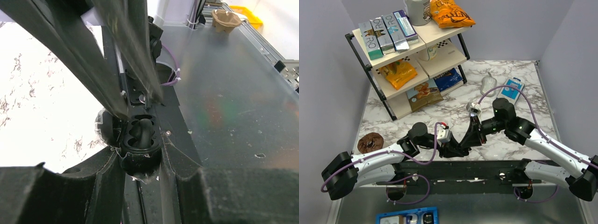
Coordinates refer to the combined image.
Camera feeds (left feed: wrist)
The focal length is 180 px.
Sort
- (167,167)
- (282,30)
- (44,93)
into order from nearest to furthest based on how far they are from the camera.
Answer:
(167,167) → (44,93) → (282,30)

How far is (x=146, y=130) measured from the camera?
108 millimetres

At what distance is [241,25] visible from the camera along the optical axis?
2.501ft

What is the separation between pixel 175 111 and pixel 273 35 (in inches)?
86.93

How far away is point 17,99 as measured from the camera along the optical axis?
371mm

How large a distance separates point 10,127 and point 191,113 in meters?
0.36

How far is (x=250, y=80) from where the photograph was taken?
1.750 feet

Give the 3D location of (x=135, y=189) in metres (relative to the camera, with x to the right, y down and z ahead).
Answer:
(-0.025, 0.124, 0.301)

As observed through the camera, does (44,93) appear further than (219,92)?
No

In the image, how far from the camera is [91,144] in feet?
1.10

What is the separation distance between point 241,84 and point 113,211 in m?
0.52

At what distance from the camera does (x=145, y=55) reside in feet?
0.29

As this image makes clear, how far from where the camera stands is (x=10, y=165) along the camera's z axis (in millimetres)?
291

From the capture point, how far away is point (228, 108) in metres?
0.45

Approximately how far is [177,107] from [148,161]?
33.4cm

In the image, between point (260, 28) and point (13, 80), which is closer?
point (13, 80)

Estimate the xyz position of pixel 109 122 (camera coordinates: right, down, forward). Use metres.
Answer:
(-0.021, 0.004, 0.096)

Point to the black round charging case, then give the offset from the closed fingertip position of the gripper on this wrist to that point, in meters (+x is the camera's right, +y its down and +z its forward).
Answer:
(139, 154), offset (0.000, 0.002, -0.055)
